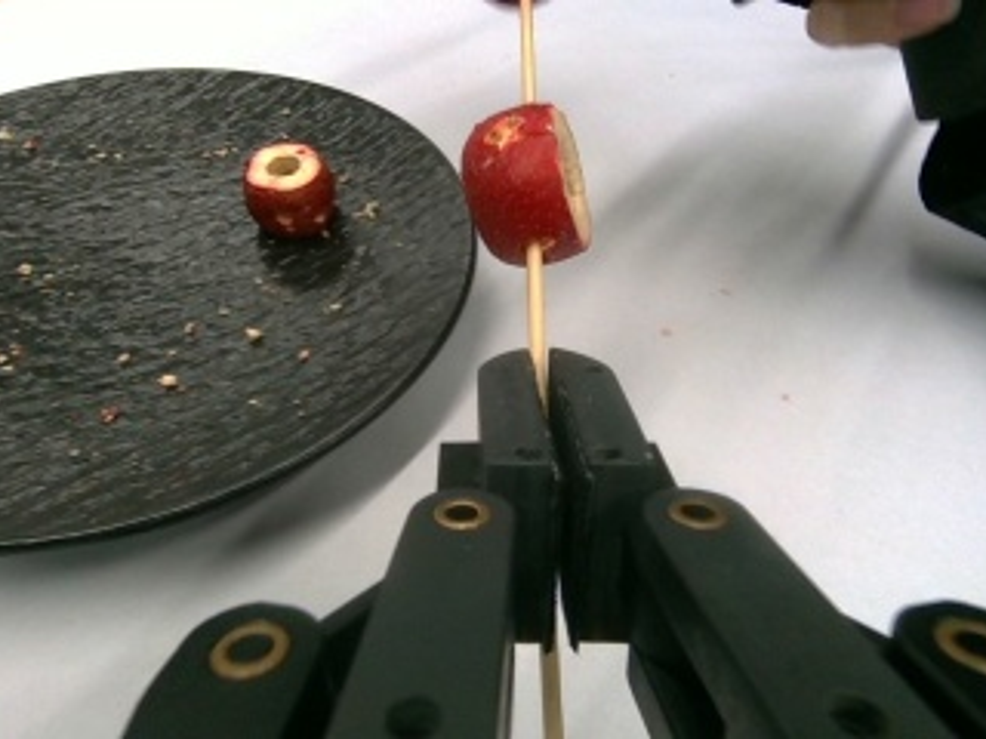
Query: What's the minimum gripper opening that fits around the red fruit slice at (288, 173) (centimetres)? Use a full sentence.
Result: In reality, the red fruit slice at (288, 173) is 2.8 centimetres wide.
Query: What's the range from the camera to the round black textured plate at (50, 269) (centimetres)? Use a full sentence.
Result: In this image, the depth of the round black textured plate at (50, 269) is roughly 20.6 centimetres.
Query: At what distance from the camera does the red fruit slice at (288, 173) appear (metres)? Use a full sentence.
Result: The z-distance from the camera to the red fruit slice at (288, 173) is 0.221 metres.
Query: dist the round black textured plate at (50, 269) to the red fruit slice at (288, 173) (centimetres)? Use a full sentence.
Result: The actual distance between the round black textured plate at (50, 269) and the red fruit slice at (288, 173) is close to 7.9 centimetres.
